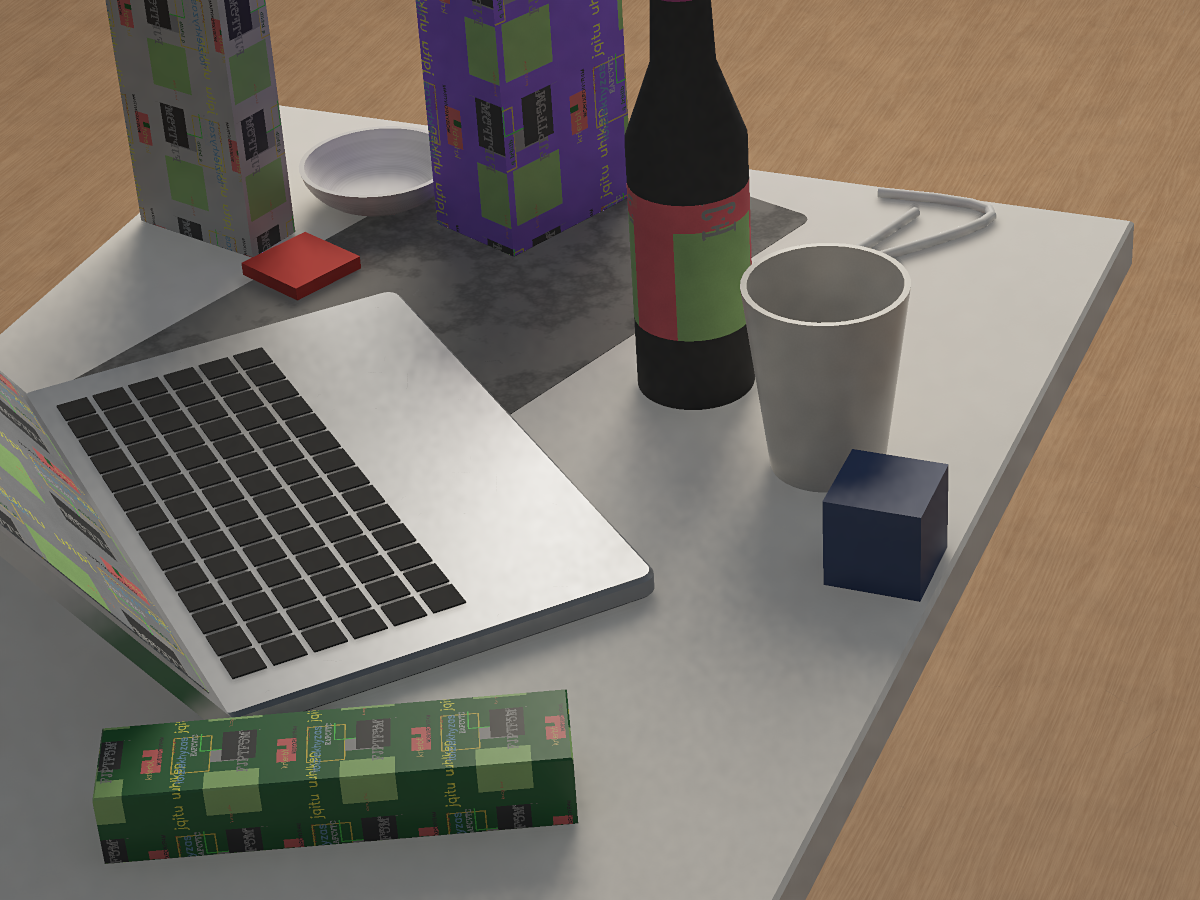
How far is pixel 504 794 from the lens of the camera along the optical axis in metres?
1.11

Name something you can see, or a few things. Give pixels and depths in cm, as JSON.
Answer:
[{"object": "tile", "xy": [301, 265], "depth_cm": 152.2}, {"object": "box", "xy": [335, 776], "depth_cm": 110.2}]

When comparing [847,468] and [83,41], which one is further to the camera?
[83,41]

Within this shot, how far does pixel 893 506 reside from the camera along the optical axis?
122.3 centimetres

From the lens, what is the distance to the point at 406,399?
1.39m

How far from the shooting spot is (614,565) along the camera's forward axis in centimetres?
125.4

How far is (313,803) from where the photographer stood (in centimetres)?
110.7

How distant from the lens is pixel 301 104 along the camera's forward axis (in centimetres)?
389.9

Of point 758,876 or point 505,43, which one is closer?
point 758,876

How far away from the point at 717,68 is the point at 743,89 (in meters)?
2.57

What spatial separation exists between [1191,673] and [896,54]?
1.48 metres

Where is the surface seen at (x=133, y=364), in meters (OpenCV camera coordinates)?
(-0.242, -0.044, 1.431)

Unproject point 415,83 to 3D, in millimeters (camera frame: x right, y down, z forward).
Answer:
(-263, -522, 3937)

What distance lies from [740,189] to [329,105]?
2619mm

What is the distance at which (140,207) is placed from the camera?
1.59m

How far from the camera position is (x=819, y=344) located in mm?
1261

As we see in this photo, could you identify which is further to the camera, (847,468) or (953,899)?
(953,899)

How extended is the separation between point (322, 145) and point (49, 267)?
1993mm
